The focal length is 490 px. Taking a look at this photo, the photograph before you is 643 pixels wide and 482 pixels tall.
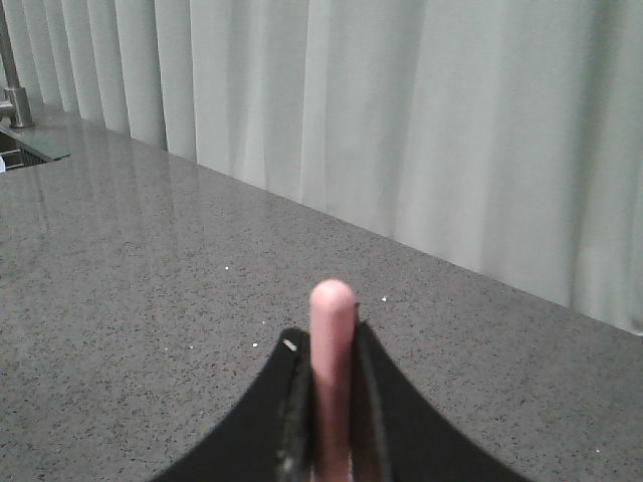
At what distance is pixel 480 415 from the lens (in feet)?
1.421

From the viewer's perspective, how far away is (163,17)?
920mm

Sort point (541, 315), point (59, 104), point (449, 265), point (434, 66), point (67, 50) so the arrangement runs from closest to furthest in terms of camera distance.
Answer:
point (541, 315)
point (434, 66)
point (449, 265)
point (67, 50)
point (59, 104)

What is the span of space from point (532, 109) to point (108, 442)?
520 millimetres

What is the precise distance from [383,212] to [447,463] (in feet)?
2.212

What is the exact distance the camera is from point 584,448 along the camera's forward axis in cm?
40.5

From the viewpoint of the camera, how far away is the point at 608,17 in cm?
47.0

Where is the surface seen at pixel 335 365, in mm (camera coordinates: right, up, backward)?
(3, -27, -100)

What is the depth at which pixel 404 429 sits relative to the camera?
0.239 feet

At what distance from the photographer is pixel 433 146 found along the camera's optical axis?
0.654 metres

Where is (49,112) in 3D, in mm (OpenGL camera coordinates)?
(-715, 310, -1329)

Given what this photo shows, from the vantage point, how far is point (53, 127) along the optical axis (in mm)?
1207

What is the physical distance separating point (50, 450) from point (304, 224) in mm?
462

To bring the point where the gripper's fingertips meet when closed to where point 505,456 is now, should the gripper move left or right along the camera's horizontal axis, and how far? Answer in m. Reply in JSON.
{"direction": "right", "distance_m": 0.146}

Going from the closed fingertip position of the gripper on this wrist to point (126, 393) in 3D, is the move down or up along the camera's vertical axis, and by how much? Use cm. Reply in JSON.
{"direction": "down", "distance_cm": 11.2}

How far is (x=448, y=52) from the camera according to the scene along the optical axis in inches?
23.88

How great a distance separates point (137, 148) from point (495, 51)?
795mm

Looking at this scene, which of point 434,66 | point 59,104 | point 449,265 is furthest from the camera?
point 59,104

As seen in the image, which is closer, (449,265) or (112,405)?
(112,405)

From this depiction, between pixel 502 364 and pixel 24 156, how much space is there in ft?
3.464

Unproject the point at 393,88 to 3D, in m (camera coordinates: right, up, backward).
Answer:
(0.099, 0.187, -0.658)

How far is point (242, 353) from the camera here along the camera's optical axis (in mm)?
490

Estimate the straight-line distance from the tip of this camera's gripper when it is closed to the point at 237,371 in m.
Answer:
0.375

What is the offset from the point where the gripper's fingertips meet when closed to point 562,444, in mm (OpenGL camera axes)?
(197, -144, -292)

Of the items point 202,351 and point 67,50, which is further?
point 67,50

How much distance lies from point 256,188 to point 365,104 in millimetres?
299

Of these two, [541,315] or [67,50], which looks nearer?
[541,315]
